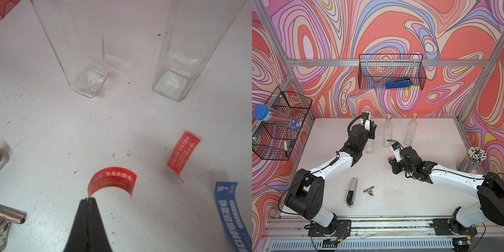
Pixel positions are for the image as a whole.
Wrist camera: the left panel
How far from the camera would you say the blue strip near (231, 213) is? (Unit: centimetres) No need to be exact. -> The blue strip near (231, 213) sits about 20 centimetres away.
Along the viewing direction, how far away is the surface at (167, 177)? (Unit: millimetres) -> Its depth is about 217 millimetres.
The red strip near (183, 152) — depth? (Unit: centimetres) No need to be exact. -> About 23 centimetres from the camera.
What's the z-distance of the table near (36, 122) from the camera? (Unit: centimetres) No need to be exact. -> 25 centimetres, roughly.
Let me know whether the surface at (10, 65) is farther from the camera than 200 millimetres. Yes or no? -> Yes.
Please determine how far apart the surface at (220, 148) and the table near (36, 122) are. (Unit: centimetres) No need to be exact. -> Just about 30 centimetres.
